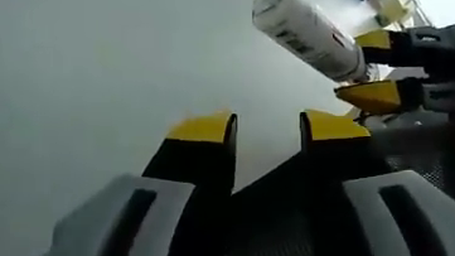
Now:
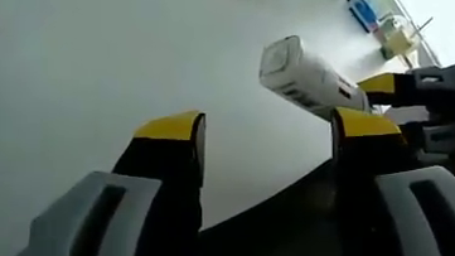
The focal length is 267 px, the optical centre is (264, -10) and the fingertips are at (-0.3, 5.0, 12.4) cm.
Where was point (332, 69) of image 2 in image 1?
[325, 17]
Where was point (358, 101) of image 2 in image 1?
[353, 54]
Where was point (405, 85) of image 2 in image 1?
[401, 42]
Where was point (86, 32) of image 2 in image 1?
[70, 14]
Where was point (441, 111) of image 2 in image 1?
[439, 71]
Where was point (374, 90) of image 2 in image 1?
[370, 45]
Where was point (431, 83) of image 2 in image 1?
[428, 42]
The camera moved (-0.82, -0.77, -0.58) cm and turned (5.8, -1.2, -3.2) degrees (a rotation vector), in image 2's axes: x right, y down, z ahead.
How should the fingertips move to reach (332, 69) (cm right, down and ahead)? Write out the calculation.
In image 1: (325, 17)
Lens distortion: too large to triangulate
Depth ≈ 14.9 cm
Right of the camera ≈ 4.0 cm
Down from the camera ≈ 4.7 cm
From the fingertips = (right, down, depth) - fingertips = (4.0, 4.7, 14.9) - (-0.3, 5.0, 12.4) = (4.3, -0.3, 2.5) cm
Between the fingers? no
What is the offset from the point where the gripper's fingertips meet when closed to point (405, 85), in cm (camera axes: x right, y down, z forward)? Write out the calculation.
In image 1: (401, 42)
Lens distortion: too large to triangulate
Depth ≈ 19.1 cm
Right of the camera ≈ 11.9 cm
Down from the camera ≈ 8.0 cm
From the fingertips = (right, down, depth) - fingertips = (11.9, 8.0, 19.1) - (-0.3, 5.0, 12.4) = (12.2, 3.0, 6.7) cm
Between the fingers? no
